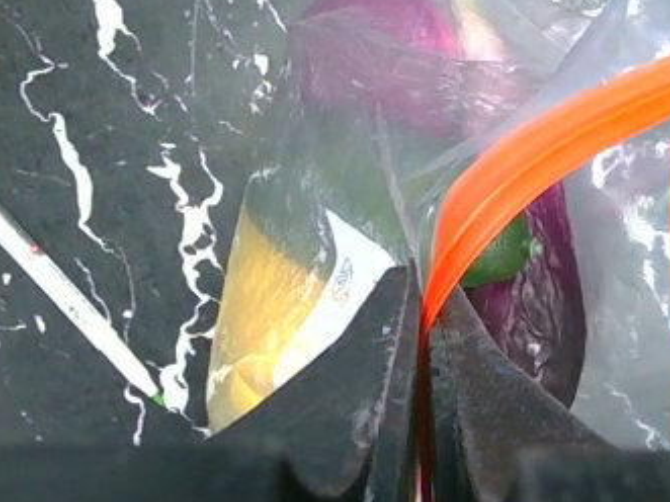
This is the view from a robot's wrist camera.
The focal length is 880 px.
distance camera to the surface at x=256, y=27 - 38.3 centimeters
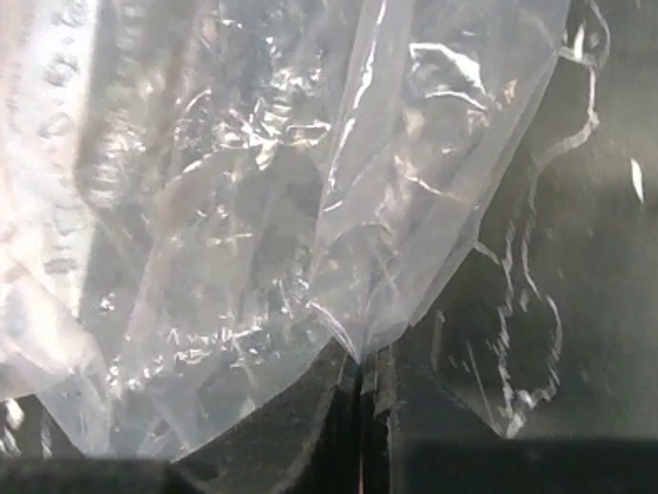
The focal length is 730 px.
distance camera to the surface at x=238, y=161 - 23.8 centimeters
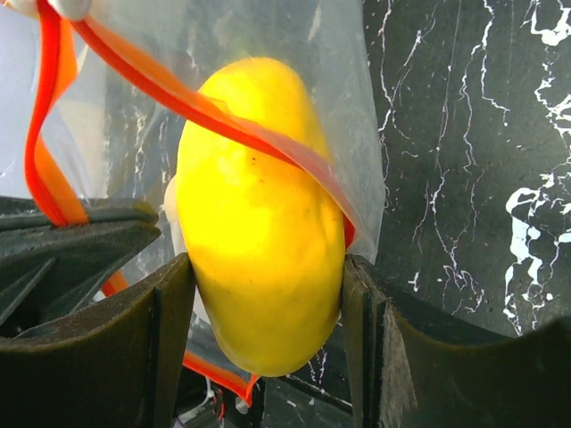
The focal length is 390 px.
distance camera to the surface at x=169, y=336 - 10.4 centimeters
